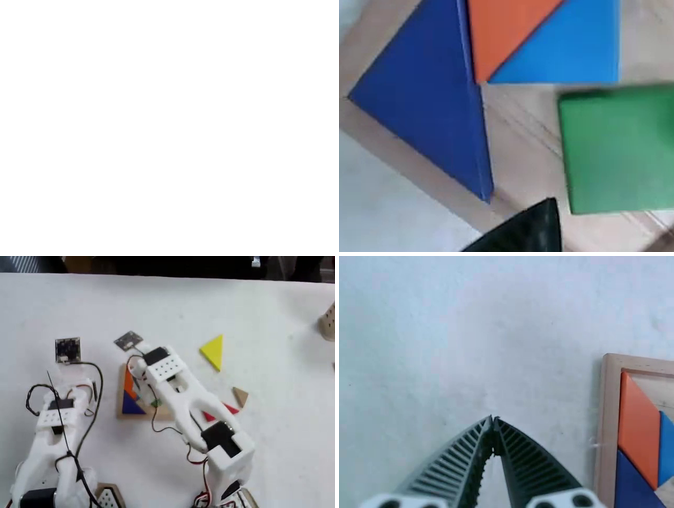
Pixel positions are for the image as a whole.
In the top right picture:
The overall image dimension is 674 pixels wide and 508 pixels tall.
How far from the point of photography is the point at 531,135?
0.493 feet

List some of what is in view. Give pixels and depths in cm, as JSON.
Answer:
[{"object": "green square", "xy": [625, 149], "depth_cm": 14.1}]

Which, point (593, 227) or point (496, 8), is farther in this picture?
point (593, 227)

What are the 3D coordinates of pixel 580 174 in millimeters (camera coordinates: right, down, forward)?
(21, 14, 146)

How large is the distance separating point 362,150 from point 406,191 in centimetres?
1.7

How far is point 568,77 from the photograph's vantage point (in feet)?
0.45

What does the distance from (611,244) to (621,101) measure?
4.9 cm

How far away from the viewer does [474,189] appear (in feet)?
0.50

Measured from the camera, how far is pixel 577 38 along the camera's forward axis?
0.13 m

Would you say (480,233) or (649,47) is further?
(480,233)

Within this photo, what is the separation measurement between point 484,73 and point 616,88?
0.04 m

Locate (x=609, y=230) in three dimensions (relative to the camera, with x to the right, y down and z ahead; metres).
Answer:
(0.031, 0.032, 0.156)

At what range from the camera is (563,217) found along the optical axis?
0.16 meters

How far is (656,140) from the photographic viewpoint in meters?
0.14

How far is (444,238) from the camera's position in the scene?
17.0 cm

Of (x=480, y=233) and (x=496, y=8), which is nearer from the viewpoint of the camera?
(x=496, y=8)

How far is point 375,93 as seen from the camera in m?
0.15
